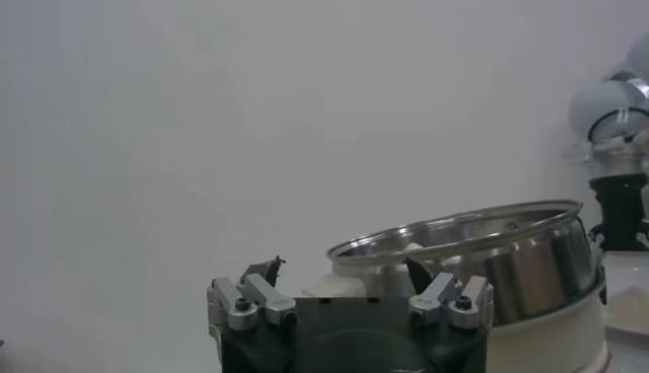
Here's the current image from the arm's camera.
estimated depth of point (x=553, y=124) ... 0.89 m
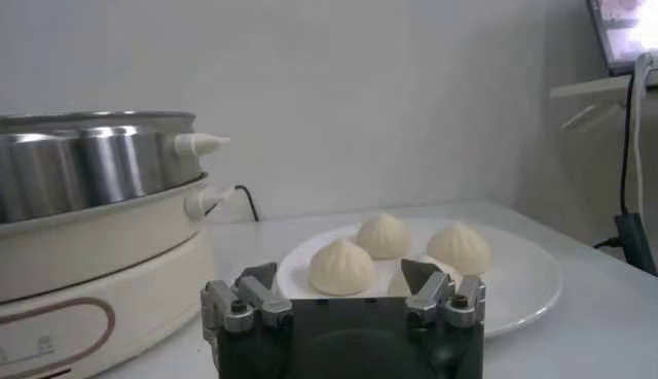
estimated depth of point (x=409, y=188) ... 0.76 m
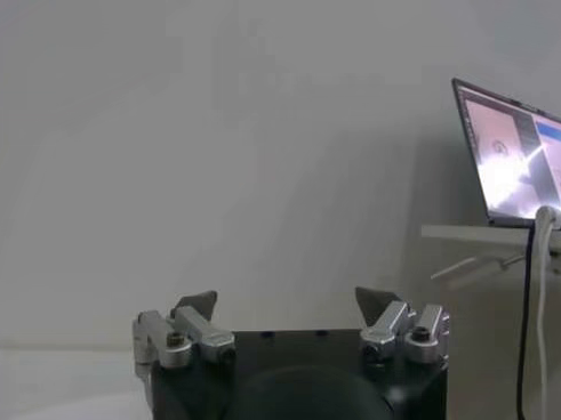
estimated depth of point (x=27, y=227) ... 0.47 m
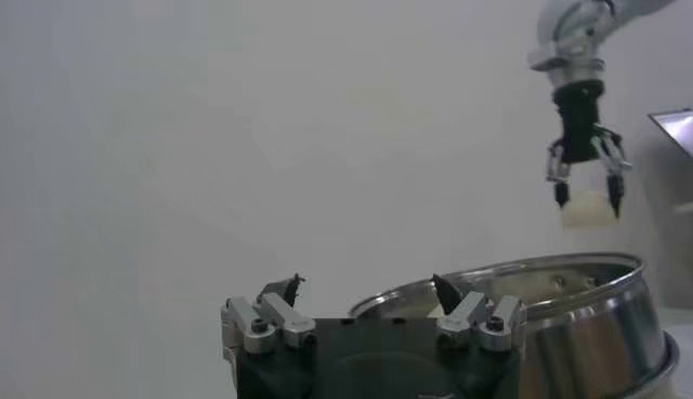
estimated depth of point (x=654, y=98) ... 0.94 m
